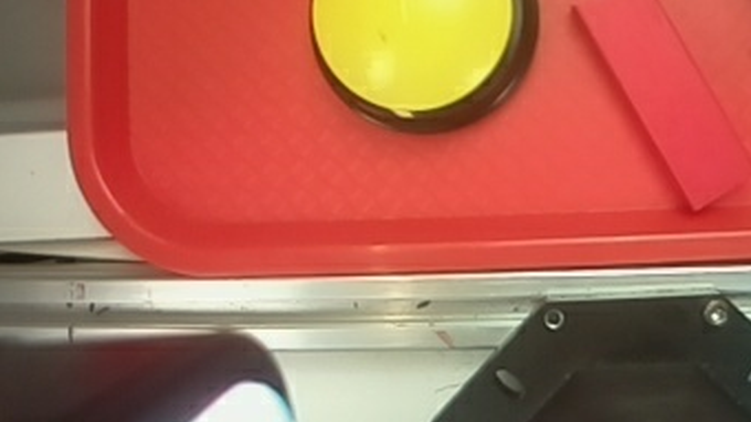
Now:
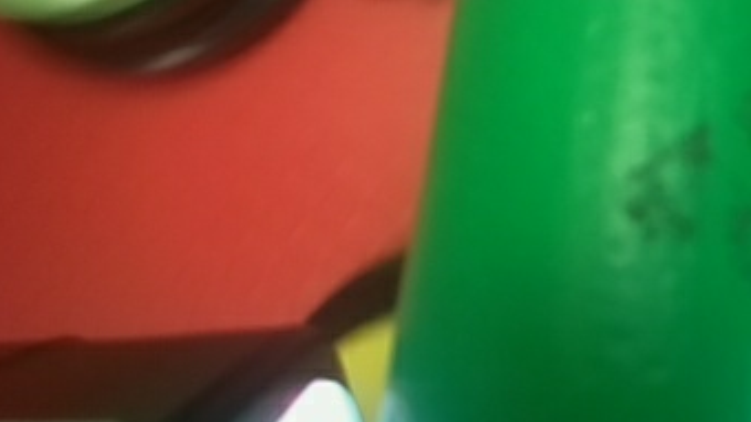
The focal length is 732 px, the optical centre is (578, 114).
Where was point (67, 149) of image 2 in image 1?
out of view
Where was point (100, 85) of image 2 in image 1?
out of view
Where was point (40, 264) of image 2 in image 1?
out of view
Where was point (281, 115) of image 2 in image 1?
out of view
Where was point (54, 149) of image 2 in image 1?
out of view
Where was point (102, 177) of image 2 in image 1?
out of view
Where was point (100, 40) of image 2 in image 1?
out of view
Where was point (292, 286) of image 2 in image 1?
out of view
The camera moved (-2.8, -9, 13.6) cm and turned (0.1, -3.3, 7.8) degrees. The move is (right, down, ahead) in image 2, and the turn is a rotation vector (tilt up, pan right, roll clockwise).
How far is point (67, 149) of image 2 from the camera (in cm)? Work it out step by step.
Same point in image 1: out of view, so can't triangulate
Depth ~ 15.7 cm
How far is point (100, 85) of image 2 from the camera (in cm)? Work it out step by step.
Same point in image 1: out of view, so can't triangulate
Depth ~ 15.6 cm
